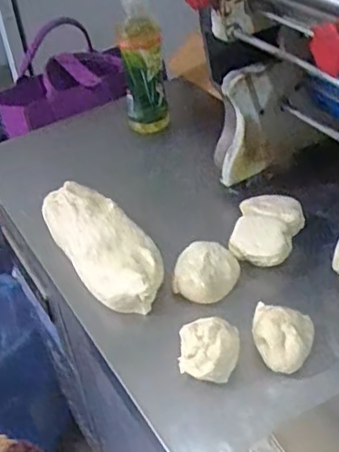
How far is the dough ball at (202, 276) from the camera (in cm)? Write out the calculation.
Opposite edges: (173, 272), (240, 272)
True span: about 8.1 cm
Apparent span = 240 - 173 = 67 px
Focal length: about 620 px
Distance = focal length * true span / apparent span = 620 * 8.1 / 67 = 75.0 cm
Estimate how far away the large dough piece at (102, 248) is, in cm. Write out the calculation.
Opposite edges: (48, 192), (154, 301)
True span: about 19.2 cm
Apparent span = sqrt((154 - 48)^2 + (301 - 192)^2) = 152 px
Distance = focal length * true span / apparent span = 620 * 19.2 / 152 = 78.3 cm
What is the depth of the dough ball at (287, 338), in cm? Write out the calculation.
Opposite edges: (283, 306), (283, 374)
True span: about 7.2 cm
Apparent span = 374 - 306 = 68 px
Distance = focal length * true span / apparent span = 620 * 7.2 / 68 = 65.6 cm
